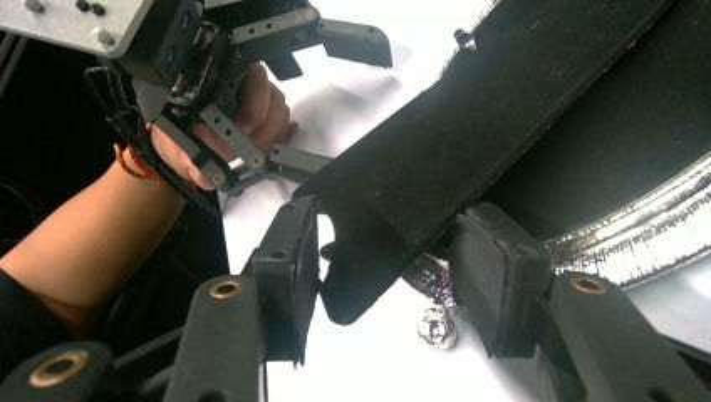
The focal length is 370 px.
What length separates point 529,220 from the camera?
9.8cm

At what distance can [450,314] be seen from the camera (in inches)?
4.67

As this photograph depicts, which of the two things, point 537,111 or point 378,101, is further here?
point 378,101

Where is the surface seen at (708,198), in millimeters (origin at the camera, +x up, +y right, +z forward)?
(1, 81, 83)

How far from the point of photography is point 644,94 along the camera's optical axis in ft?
0.345

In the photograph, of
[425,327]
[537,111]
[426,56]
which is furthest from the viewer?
[426,56]

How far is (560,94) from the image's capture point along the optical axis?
0.095 m

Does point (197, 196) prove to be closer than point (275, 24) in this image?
No

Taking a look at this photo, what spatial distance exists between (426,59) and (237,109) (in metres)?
0.118

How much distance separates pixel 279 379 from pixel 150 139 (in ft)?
0.640

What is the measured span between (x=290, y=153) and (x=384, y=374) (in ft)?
0.376

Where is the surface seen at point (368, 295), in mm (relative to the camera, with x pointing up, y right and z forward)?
(-23, 3, 88)

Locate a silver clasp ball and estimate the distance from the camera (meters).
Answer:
(436,327), 0.118 meters

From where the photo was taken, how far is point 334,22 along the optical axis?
0.679 feet

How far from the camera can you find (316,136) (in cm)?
25.5

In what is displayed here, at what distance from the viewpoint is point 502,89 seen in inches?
4.44

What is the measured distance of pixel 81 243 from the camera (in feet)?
0.985

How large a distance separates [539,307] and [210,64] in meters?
0.199
